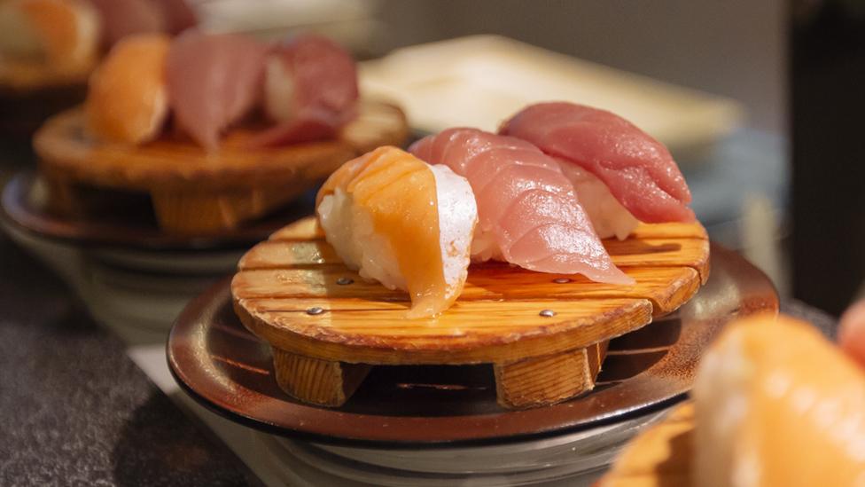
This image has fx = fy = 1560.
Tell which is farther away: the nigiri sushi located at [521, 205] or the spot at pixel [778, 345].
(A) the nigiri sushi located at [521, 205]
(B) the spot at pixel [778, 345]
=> (A) the nigiri sushi located at [521, 205]
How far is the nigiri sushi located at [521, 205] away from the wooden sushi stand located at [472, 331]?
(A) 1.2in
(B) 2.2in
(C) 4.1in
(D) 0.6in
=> (B) 2.2in
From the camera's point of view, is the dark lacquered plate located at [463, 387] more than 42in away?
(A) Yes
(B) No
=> (B) No
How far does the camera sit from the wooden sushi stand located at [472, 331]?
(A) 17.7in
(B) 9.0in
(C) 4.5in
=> (A) 17.7in
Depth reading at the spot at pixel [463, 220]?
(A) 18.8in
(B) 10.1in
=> (A) 18.8in
